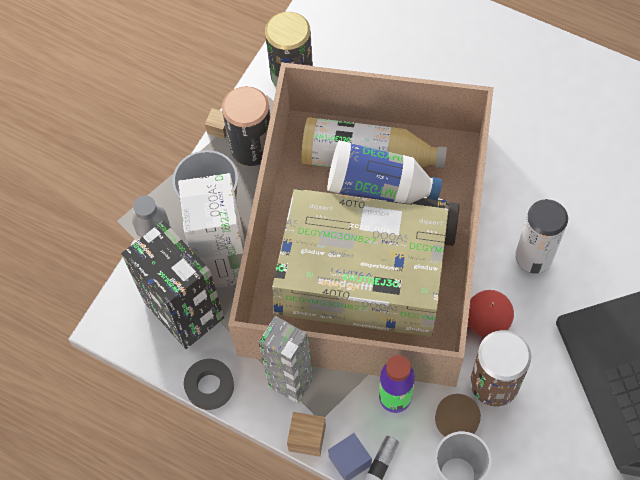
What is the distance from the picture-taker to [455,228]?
61.28 inches

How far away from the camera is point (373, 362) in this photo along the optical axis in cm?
148.7

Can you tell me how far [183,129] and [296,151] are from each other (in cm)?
77.9

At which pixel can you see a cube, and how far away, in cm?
(350,457), 144.9 cm

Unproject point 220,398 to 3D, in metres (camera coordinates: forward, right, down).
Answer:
(1.509, -0.132, 0.211)

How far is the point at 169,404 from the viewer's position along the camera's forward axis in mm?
2158

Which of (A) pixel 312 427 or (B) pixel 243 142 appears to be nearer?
(A) pixel 312 427

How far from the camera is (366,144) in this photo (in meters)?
1.61

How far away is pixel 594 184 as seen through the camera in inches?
64.78

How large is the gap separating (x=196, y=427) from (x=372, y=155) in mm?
835

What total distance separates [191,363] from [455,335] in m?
0.36

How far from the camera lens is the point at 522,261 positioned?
1.57 m

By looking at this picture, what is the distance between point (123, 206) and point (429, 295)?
1.07m

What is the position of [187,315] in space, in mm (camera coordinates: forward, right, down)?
(1474, -172, 98)

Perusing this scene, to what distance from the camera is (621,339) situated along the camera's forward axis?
153.3cm

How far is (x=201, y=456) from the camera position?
83.23 inches

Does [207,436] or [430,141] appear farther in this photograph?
[207,436]

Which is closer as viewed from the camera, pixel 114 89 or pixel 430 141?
pixel 430 141
